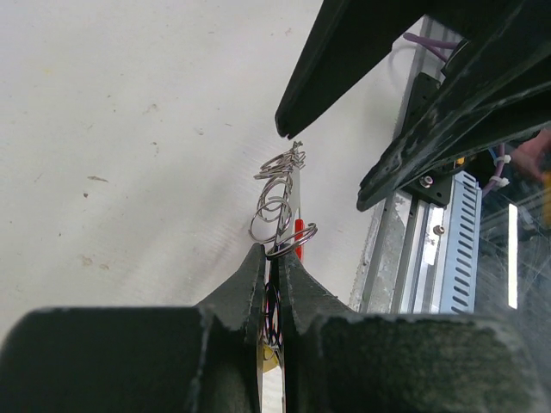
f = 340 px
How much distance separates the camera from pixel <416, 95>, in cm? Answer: 42.7 centimeters
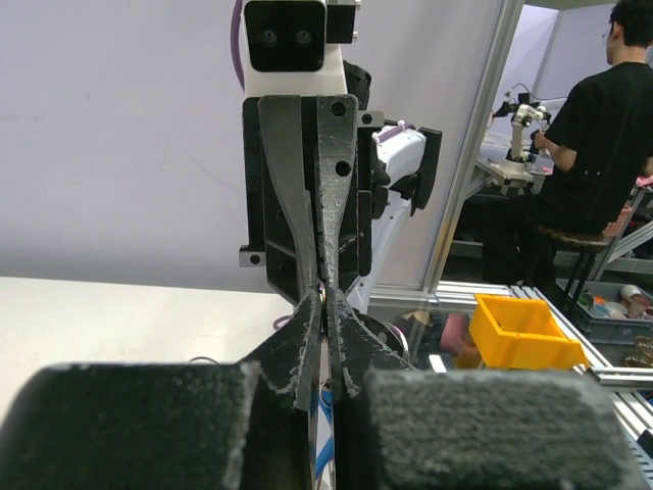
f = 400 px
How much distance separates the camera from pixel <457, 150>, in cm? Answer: 75.1 centimeters
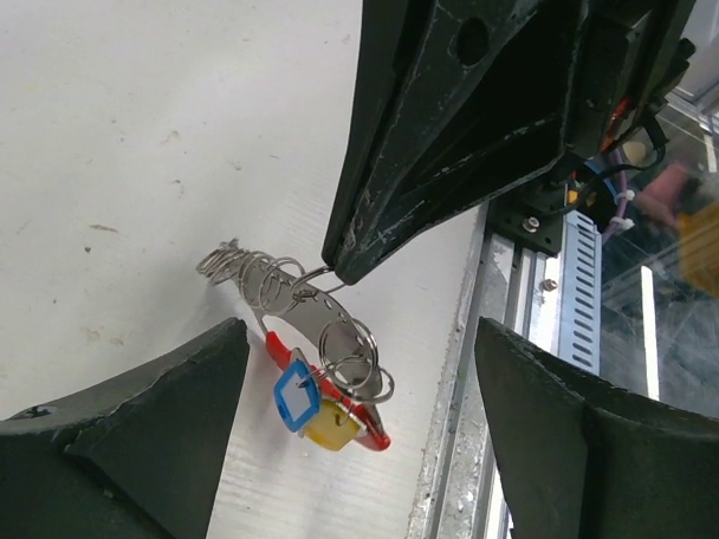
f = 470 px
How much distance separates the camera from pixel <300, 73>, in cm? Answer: 40.0 centimeters
